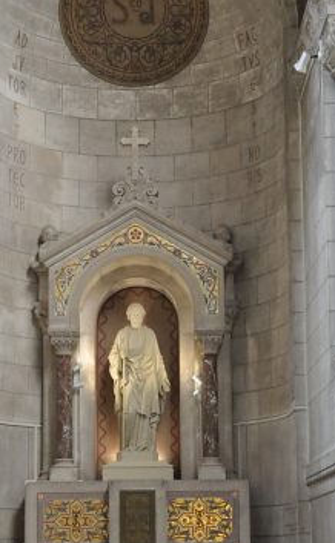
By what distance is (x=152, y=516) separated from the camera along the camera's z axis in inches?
634

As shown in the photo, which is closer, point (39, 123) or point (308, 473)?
point (308, 473)

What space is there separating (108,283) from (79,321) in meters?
0.88

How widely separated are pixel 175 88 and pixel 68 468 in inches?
220

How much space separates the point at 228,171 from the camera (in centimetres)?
1868

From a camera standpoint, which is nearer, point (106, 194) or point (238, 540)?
point (238, 540)

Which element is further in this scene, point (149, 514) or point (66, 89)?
point (66, 89)

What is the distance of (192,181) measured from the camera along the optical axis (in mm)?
18917

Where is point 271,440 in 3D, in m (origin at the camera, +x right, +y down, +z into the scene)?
(1.30, 2.12, 17.29)

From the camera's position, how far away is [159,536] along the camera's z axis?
16.0 metres

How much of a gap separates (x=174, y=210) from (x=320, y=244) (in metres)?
4.11

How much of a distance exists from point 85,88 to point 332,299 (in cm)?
620

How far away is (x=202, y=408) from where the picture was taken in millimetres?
17368

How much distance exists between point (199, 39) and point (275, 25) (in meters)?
1.45

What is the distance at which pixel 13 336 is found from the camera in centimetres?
1767

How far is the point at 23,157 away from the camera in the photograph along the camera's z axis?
1831 cm

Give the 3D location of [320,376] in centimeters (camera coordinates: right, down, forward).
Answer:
(166, 115, 1507)

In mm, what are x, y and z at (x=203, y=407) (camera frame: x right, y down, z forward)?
(453, 1708, 17353)

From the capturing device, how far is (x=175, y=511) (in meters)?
16.1

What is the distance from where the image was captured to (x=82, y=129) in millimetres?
18989

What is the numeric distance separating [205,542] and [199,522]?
242 mm
